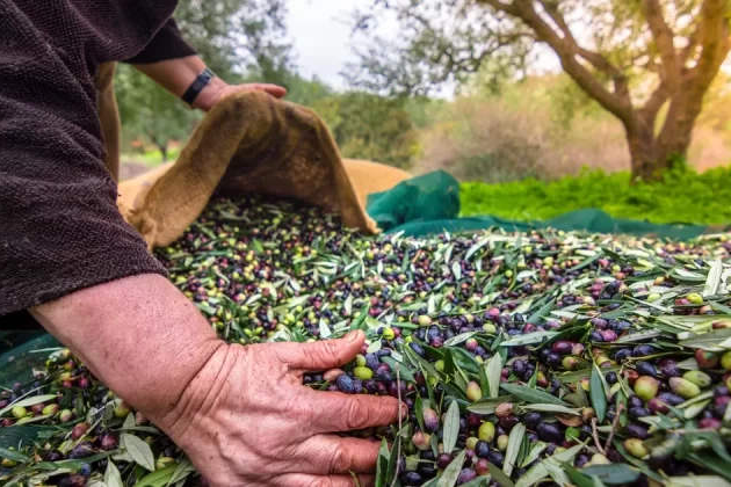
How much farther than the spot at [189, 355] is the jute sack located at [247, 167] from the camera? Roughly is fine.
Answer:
The jute sack located at [247, 167] is 773 millimeters farther back.
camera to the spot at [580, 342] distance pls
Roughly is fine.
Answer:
Depth: 706 millimeters.
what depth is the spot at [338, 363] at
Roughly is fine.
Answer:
Around 717 millimeters.
